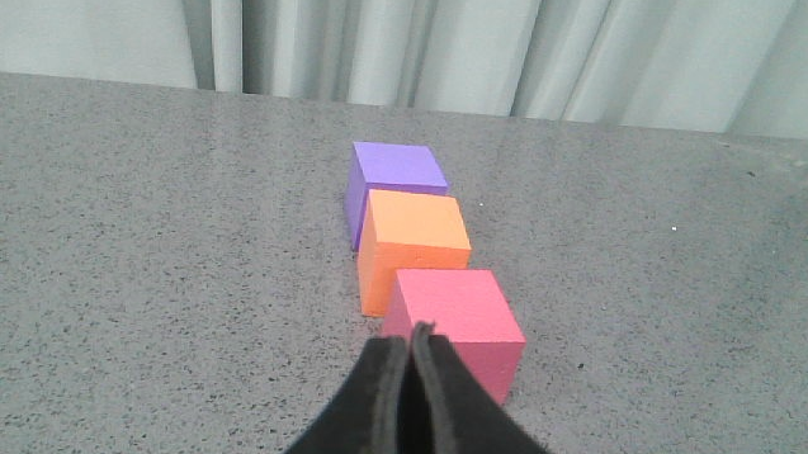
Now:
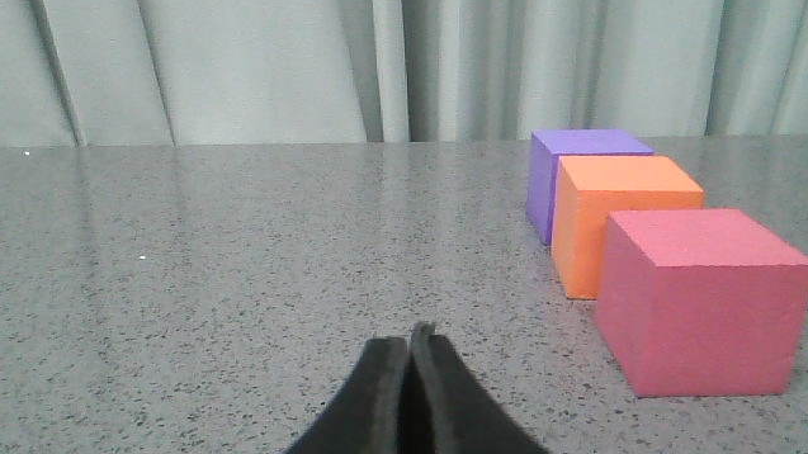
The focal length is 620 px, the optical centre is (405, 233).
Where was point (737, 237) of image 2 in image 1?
[481, 308]
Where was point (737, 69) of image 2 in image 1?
[544, 59]
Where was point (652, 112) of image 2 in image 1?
[470, 89]
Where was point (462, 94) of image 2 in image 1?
[298, 50]
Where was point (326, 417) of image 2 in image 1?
on the gripper
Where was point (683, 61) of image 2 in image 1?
[500, 49]
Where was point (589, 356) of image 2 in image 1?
hidden
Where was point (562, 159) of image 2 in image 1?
[371, 193]
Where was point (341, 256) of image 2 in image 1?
[166, 257]
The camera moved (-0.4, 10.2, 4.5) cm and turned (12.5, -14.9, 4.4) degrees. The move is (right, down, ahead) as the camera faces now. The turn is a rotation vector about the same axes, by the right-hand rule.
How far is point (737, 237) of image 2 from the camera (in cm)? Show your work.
In image 1: (481, 308)
Lens distortion: small
Corrected for the turn = (481, 308) rotated by (-12.5, 14.9, -4.4) degrees = (676, 449)
Disparity in y = 449 − 237 = 212 px
Pixels from centre = 449 − 233 = 216 px
Depth = (focal length × move down − pixels from centre × move ahead) / disparity = (620 × 10.2 − 216 × 4.5) / 212 = (6324 − 972) / 212 = 5352 / 212 = 25.2 cm
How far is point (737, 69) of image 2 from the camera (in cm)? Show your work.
In image 1: (544, 59)
Lens distortion: small
Corrected for the turn = (544, 59) rotated by (-12.5, 14.9, -4.4) degrees = (709, 173)
Disparity in y = 173 − 69 = 104 px
Pixels from centre = 173 − 233 = -60 px
Depth = (focal length × move down − pixels from centre × move ahead) / disparity = (620 × 10.2 − (-60) × 4.5) / 104 = (6324 − (-270)) / 104 = 6594 / 104 = 63.4 cm
